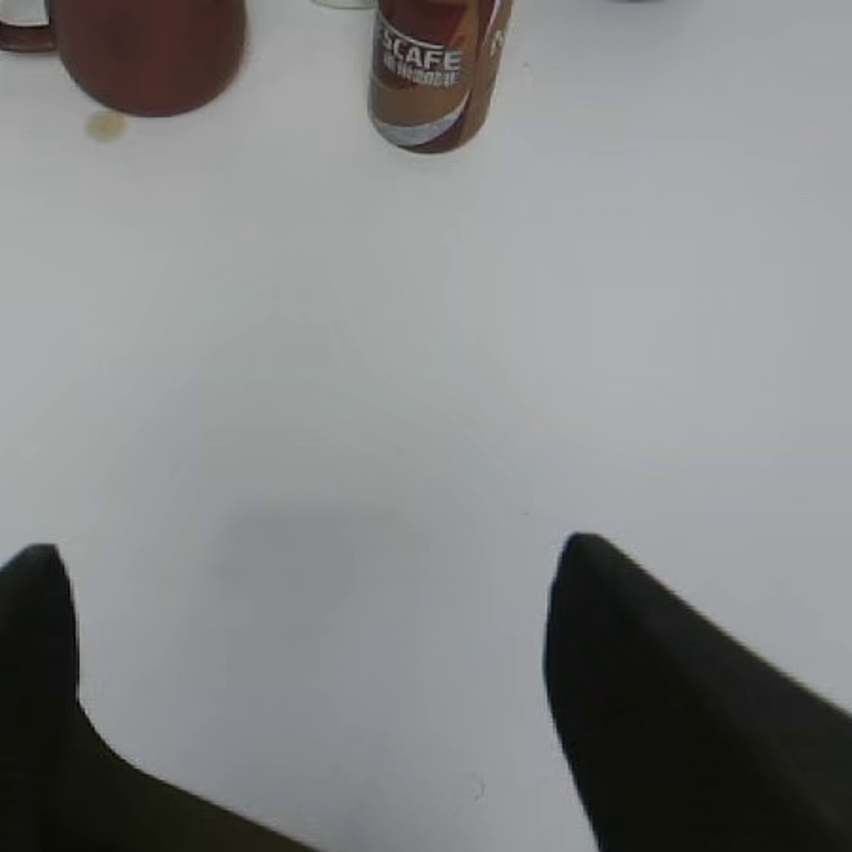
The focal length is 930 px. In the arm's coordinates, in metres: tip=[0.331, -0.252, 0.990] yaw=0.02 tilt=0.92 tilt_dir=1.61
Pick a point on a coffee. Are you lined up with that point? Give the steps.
Coffee: at (430, 72)
Going straight down, the gripper lands at: (323, 800)
Error right in the picture ≈ 0.050 m
Error up in the picture ≈ 0.276 m
Picture right, in the arm's axes = (cos(yaw), sin(yaw)) = (cos(0.02), sin(0.02)) = (1.000, 0.020)
Picture up, in the arm's axes = (-sin(yaw), cos(yaw)) = (-0.020, 1.000)
Move = error right × picture right + error up × picture up = 0.050 × (1.000, 0.020) + 0.276 × (-0.020, 1.000) = (0.044, 0.277) m
Goal = tip + move = (0.331, -0.252) + (0.044, 0.277) = (0.375, 0.025) m
Length of the move = √(0.044² + 0.277²) = 0.280 m
Lined up (within 0.02 m)? 0.280 ≥ 0.02, so no
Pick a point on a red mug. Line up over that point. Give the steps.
Red mug: at (144, 50)
Going straight down, the gripper lands at: (323, 800)
Error right in the picture ≈ -0.072 m
Error up in the picture ≈ 0.298 m
Picture right, in the arm's axes = (cos(yaw), sin(yaw)) = (cos(0.02), sin(0.02)) = (1.000, 0.020)
Picture up, in the arm's axes = (-sin(yaw), cos(yaw)) = (-0.020, 1.000)
Move = error right × picture right + error up × picture up = -0.072 × (1.000, 0.020) + 0.298 × (-0.020, 1.000) = (-0.078, 0.297) m
Goal = tip + move = (0.331, -0.252) + (-0.078, 0.297) = (0.253, 0.045) m
Length of the move = √((-0.078)² + 0.297²) = 0.307 m
Lined up to begin with (within 0.02 m)? 0.307 ≥ 0.02, so no
